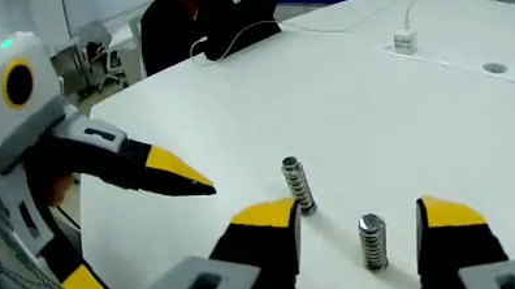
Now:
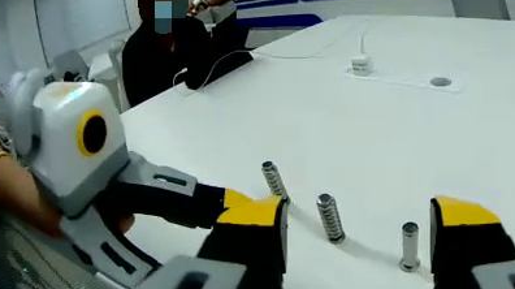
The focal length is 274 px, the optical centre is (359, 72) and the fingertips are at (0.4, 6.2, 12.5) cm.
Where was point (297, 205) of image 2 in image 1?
[319, 208]
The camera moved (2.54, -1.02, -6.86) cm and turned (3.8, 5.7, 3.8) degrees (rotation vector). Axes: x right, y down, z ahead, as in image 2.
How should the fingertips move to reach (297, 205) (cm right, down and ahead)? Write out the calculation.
Same point in image 1: (319, 208)
Lens distortion: large, but it mostly cancels out here
Corrected for the turn = (319, 208) rotated by (-3.8, -5.7, -3.8) degrees = (299, 238)
Shift in y = 238 - 205 = 33 px
Pixels from centre = 238 - 72 = 166 px
Depth = (focal length * move down - pixels from centre * move ahead) / shift = (274 * (-1.02) - 166 * (-6.86)) / 33 = (-279.48 - (-1138.76)) / 33 = 859.28 / 33 = 26.0 cm
Right of the camera ≈ -6.7 cm
Down from the camera ≈ 14.0 cm
Offset = (right, down, depth) - fingertips = (-6.7, 14.0, 26.0) - (0.4, 6.2, 12.5) = (-7.1, 7.8, 13.5) cm
Between the fingers? no
